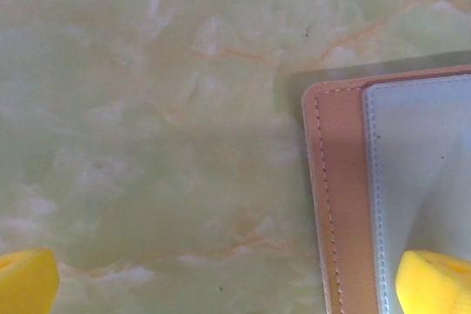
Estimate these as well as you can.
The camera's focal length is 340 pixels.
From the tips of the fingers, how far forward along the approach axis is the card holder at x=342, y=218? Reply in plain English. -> The card holder at x=342, y=218: 0.3 in.
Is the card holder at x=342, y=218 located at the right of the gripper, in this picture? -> yes
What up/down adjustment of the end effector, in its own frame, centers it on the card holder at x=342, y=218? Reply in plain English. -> Around 0.2 in up, I think.
